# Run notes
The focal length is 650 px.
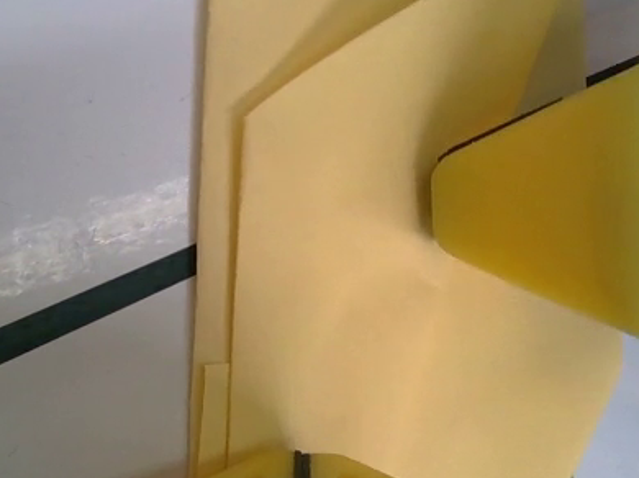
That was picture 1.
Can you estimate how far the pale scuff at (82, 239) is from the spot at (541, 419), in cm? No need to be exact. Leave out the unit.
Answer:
10
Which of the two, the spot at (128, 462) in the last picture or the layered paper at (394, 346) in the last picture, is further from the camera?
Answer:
layered paper at (394, 346) in the last picture
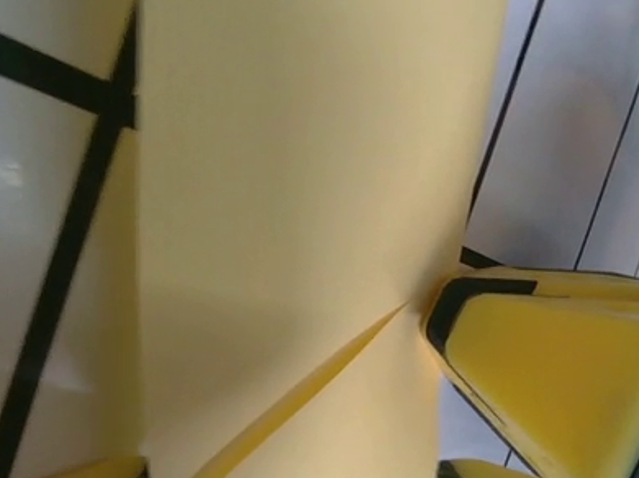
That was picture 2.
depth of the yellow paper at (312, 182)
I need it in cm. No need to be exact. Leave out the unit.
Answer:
11
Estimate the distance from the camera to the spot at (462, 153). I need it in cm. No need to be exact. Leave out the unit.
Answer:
14
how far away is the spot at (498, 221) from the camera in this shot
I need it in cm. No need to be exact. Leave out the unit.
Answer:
17
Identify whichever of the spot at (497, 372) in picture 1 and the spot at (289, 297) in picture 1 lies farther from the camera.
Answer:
spot at (497, 372) in picture 1
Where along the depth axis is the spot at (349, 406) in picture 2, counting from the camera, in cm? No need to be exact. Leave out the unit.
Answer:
13
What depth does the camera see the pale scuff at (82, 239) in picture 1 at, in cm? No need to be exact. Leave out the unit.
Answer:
8
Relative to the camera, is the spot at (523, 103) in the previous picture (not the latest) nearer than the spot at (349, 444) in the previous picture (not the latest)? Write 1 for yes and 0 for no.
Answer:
0
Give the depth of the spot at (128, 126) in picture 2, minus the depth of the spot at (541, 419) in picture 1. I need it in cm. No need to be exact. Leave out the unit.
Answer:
-5
